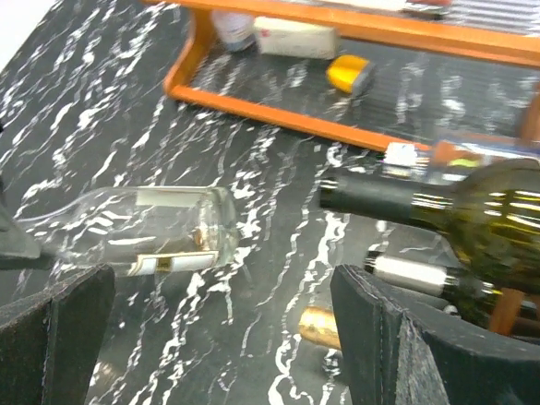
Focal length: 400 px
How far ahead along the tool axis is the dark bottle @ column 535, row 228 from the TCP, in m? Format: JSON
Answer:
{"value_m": 0.045}
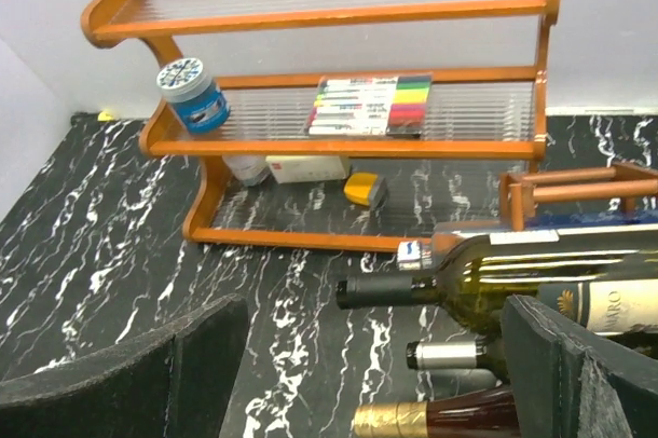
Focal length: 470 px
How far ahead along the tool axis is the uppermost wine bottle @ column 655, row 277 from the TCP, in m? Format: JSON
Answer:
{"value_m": 0.091}
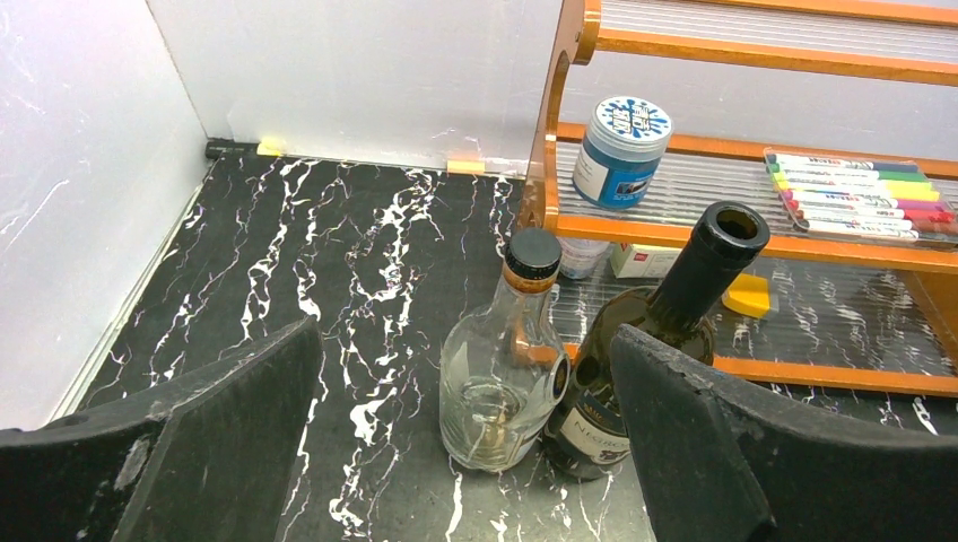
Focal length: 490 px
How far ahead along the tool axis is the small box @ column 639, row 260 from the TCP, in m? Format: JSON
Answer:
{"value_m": 0.258}
